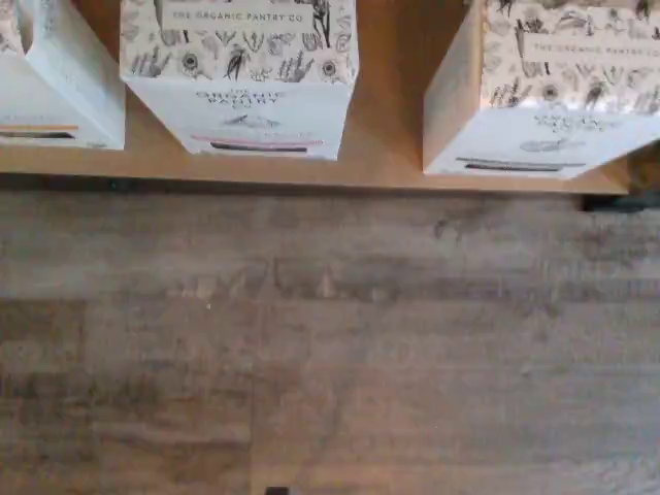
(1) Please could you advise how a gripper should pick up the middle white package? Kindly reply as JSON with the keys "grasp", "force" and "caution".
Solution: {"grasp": "hold it by two opposite sides", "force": "gentle", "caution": "avoid crushing the sides or knocking the neighbouring packages"}
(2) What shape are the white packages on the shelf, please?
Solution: Box-shaped, with flat sides
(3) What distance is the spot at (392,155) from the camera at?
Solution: About 507 mm from the camera.
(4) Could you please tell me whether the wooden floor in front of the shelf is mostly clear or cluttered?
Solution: Mostly clear
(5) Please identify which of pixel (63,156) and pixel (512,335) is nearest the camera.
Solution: Pixel (63,156), by the look of it.
